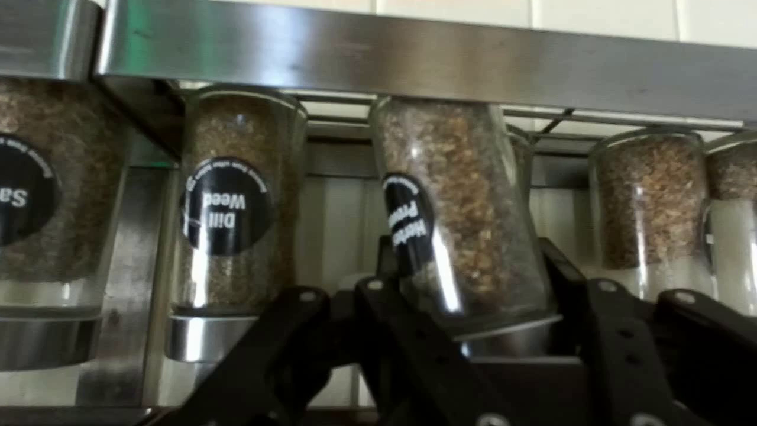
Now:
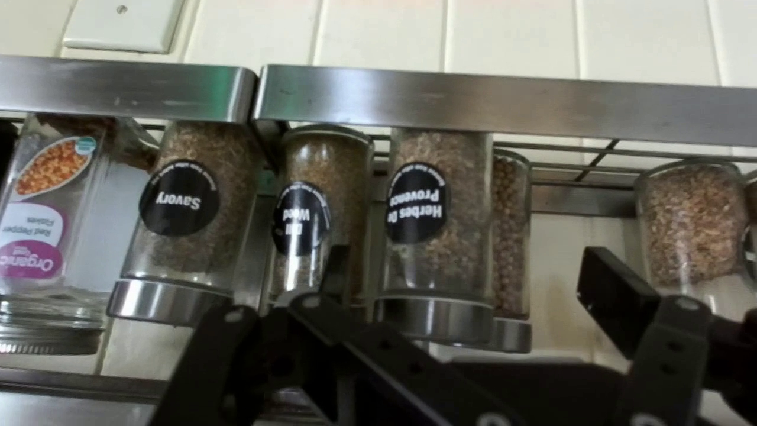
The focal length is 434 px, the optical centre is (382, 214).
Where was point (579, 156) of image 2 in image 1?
[529, 122]
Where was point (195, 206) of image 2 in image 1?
[19, 201]
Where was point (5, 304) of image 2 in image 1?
out of view
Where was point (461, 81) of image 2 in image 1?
[394, 27]
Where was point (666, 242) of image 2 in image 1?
[623, 223]
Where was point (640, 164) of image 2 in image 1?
[598, 131]
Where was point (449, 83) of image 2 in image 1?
[379, 30]
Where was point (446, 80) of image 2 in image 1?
[374, 24]
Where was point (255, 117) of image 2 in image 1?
[100, 72]
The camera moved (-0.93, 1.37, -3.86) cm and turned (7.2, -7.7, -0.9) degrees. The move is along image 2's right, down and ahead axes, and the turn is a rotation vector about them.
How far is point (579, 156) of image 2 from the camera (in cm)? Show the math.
Match in image 1: (529, 122)
Lens distortion: small
Without the rotation = (529, 122) rotated by (-7.2, 7.7, 0.9) degrees = (595, 177)
Parallax in y = 177 - 156 = 21 px
Pixels from centre = 177 - 214 = -37 px
Depth = (focal length × move down - pixels from centre × move ahead) / parallax = (434 × 1.37 - (-37) × (-3.86)) / 21 = (594.58 - 142.82) / 21 = 451.76 / 21 = 21.5 cm
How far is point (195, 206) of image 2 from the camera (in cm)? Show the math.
Match in image 1: (19, 201)
Lens distortion: small
Without the rotation = (19, 201) rotated by (-7.2, 7.7, 0.9) degrees = (107, 250)
Parallax in x = 107 - 195 = -88 px
Pixels from centre = 107 - 382 = -275 px
Depth = (focal length × move right - pixels from centre × move ahead) / parallax = (434 × (-0.93) - (-275) × (-3.86)) / (-88) = (-403.62 - 1061.5) / (-88) = -1465.12 / (-88) = 16.6 cm
